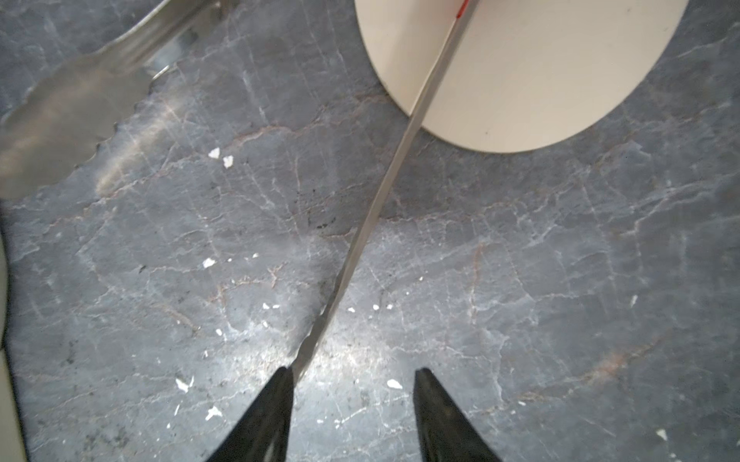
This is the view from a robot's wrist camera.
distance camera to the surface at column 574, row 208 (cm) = 13.0
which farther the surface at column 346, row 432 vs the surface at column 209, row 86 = surface at column 346, row 432
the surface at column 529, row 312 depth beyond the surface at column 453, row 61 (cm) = 2.6
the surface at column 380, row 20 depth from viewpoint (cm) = 11.3
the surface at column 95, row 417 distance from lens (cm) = 16.2
